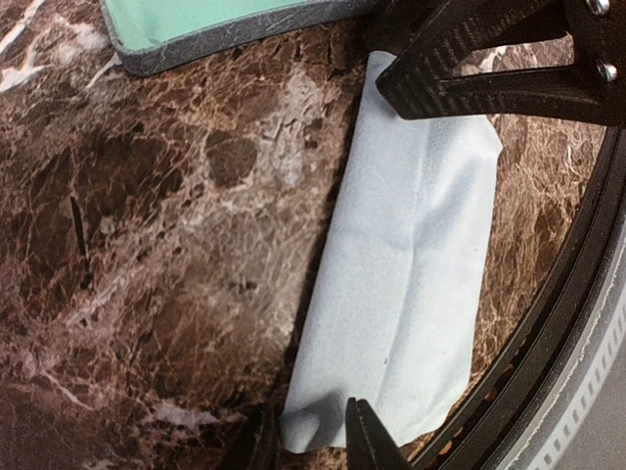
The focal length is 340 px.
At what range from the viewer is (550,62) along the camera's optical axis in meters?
0.146

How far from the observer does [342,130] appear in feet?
0.342

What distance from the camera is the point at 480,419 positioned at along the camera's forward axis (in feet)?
0.401

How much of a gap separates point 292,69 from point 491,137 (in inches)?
3.35

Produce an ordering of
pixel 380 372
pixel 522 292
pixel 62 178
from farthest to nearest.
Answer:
1. pixel 522 292
2. pixel 380 372
3. pixel 62 178

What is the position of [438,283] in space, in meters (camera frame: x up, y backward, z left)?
(-0.017, -0.111, -0.047)

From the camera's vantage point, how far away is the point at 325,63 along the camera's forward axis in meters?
0.103

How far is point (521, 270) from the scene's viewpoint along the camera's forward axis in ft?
0.420

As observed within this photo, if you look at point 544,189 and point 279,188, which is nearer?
point 279,188

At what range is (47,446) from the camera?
7.3 centimetres

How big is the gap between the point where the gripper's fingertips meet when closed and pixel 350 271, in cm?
4.6

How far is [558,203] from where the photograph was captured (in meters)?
0.139

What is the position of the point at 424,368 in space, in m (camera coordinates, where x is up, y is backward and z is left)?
(-0.048, -0.110, -0.043)

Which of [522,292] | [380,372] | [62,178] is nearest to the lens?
[62,178]

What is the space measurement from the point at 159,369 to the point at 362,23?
137mm

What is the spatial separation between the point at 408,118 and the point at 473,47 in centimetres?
3.3

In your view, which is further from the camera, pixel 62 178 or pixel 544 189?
pixel 544 189

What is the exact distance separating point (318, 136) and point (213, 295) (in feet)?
0.188

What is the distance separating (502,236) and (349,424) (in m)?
0.098

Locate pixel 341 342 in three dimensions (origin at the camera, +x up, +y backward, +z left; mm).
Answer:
(-32, -99, -11)

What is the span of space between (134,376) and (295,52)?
0.114 meters

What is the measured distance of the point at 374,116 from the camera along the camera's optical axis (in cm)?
10.4

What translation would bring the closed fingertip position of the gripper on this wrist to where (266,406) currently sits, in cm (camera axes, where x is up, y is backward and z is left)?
(0.1, -0.3, 1.4)

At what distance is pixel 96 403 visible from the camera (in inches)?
3.15

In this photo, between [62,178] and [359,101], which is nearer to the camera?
[62,178]

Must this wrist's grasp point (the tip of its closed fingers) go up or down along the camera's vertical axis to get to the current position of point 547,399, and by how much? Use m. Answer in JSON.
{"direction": "down", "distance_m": 0.035}

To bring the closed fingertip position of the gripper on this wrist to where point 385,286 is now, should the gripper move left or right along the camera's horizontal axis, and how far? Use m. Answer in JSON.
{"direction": "right", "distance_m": 0.023}
